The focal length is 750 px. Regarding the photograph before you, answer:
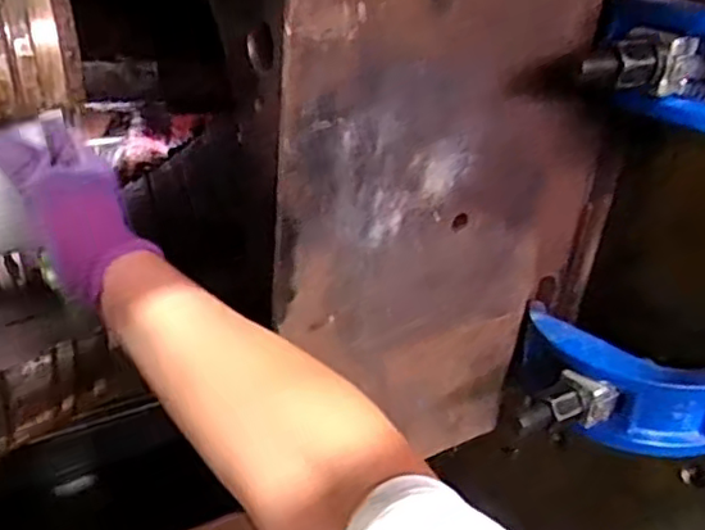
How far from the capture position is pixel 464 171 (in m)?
0.563

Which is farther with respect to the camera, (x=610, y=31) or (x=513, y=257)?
(x=513, y=257)

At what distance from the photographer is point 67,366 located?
0.564 m

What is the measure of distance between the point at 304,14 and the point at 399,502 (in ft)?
0.890

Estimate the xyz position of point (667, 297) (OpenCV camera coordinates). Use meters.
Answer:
(0.293, 0.031, 0.696)

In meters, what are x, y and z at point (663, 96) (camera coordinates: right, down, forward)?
(0.217, -0.116, 0.527)

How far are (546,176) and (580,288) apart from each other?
0.560ft

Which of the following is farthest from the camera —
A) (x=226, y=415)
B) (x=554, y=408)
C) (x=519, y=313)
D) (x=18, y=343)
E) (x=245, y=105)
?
(x=519, y=313)

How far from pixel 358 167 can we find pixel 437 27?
103mm

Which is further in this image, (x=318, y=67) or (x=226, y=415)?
(x=318, y=67)

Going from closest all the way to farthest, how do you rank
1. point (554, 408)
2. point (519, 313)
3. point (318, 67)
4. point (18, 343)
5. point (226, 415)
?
point (226, 415) < point (318, 67) < point (18, 343) < point (554, 408) < point (519, 313)

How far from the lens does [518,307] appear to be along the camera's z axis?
27.31 inches

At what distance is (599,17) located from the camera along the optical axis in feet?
1.857

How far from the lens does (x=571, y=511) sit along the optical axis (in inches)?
31.04

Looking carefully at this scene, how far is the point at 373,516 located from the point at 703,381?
41.1cm

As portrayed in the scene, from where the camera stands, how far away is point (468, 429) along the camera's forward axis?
713 mm

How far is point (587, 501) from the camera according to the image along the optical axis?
773mm

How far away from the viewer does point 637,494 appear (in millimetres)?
728

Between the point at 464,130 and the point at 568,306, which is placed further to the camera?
the point at 568,306

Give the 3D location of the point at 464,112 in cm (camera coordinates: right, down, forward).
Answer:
(8.0, -10.7, 53.5)

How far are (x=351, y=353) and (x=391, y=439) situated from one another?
7.86 inches

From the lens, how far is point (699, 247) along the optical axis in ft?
2.089

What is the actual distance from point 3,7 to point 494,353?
491 mm
